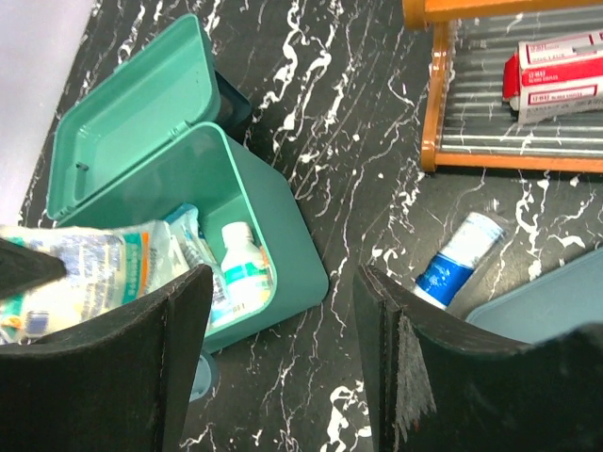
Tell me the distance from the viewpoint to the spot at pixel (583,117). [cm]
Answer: 29.1 cm from the camera.
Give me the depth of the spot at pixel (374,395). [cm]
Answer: Roughly 11.1 cm from the viewpoint.
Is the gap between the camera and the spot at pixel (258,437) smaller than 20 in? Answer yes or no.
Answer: Yes.
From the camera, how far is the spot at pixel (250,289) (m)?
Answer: Approximately 0.339 m.
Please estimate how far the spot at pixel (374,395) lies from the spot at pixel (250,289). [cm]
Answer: Roughly 23.8 cm in a straight line.
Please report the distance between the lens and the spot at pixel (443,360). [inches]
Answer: About 2.4 in.
